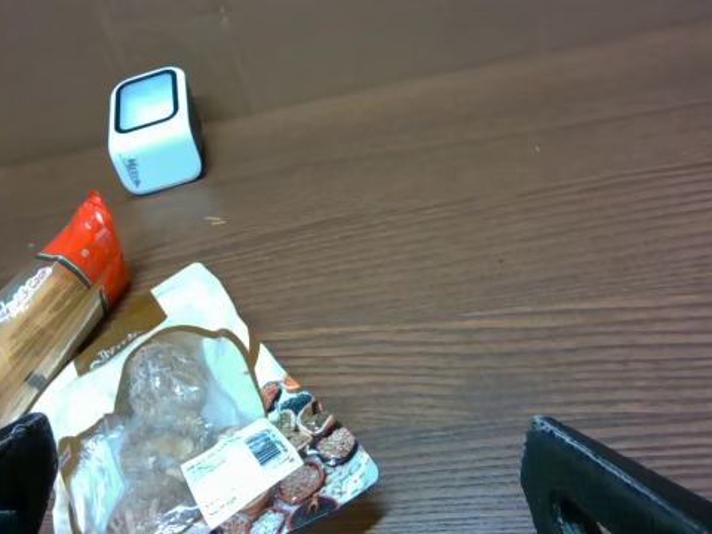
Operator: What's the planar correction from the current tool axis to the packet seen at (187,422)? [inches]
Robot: 2.1 inches left, 4.4 inches down.
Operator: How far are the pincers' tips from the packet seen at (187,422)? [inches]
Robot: 7.0 inches.
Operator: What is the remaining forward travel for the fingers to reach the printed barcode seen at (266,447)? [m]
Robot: 0.098 metres forward.
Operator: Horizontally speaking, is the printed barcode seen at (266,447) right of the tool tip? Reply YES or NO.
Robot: NO
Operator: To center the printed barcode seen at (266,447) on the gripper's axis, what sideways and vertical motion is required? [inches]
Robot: 0.4 inches left, 4.0 inches down.
